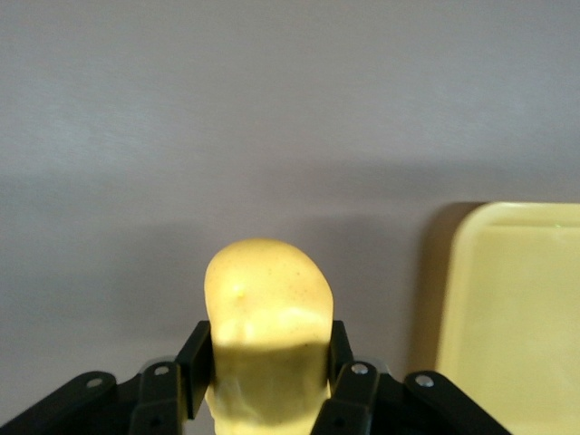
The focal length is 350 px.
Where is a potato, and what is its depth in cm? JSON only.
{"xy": [267, 304], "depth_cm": 13.3}
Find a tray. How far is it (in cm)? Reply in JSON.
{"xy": [521, 317], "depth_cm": 30.4}
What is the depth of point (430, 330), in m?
0.299
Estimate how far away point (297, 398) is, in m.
0.134
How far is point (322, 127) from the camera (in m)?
0.264
